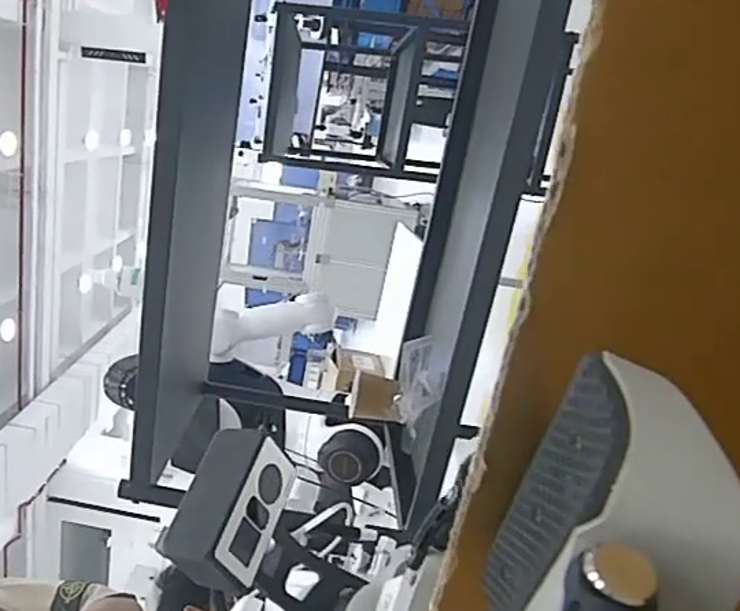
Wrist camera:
### The point at (696, 537) closer than 200 mm to the lens? (yes/no)
Yes

### Tell me if the point at (195, 232) is beyond 1000 mm from the camera. (yes/no)
No

### The point at (684, 444) and the point at (235, 462): which is further from the camera?
The point at (235, 462) is deeper.

### Which one is more in the foreground, the point at (210, 32) or the point at (309, 577)?
Going with the point at (309, 577).

### Less than 70 mm between the lens and the point at (546, 513)? (yes/no)
No

